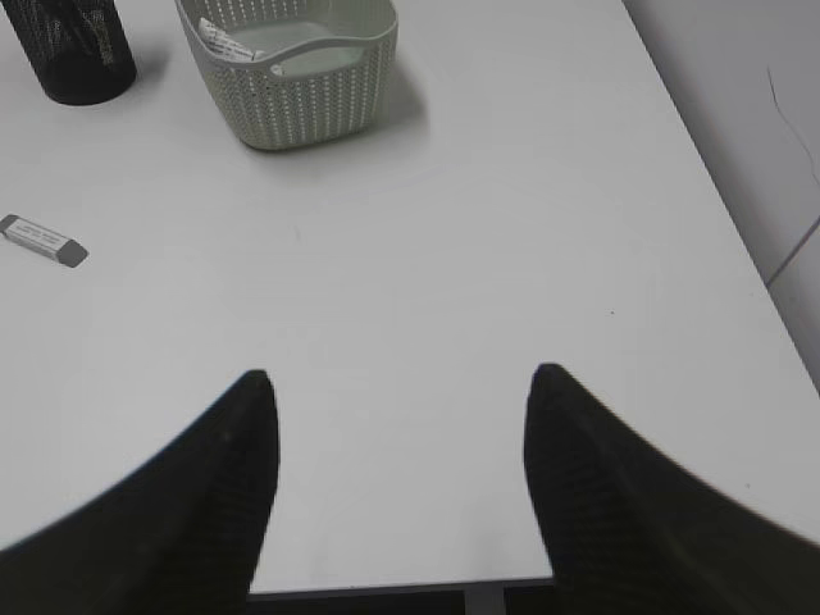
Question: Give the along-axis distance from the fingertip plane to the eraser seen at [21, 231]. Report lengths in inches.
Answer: 12.2 inches

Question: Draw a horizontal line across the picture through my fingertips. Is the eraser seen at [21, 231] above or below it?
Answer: above

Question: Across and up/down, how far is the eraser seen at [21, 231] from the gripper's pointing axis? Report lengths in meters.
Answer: left 0.253 meters / down 0.071 meters

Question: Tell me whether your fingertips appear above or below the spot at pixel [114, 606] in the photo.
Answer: above

